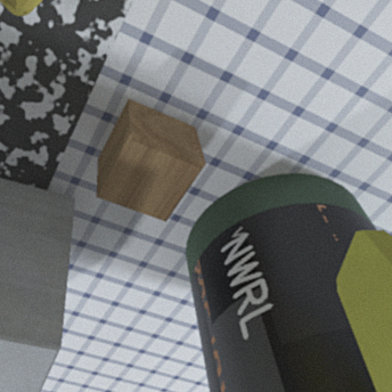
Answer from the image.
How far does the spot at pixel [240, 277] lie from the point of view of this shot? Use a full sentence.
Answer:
From the viewpoint of this photo, the spot at pixel [240, 277] is 12.6 centimeters away.
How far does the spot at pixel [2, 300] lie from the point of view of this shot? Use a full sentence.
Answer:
From the viewpoint of this photo, the spot at pixel [2, 300] is 10.1 centimeters away.
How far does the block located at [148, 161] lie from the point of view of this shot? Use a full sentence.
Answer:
From the viewpoint of this photo, the block located at [148, 161] is 11.6 centimeters away.
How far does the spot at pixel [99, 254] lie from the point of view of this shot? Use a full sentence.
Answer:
From the viewpoint of this photo, the spot at pixel [99, 254] is 16.1 centimeters away.
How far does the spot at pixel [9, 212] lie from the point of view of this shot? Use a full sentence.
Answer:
From the viewpoint of this photo, the spot at pixel [9, 212] is 12.4 centimeters away.
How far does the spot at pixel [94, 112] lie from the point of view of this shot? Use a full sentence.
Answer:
From the viewpoint of this photo, the spot at pixel [94, 112] is 12.8 centimeters away.
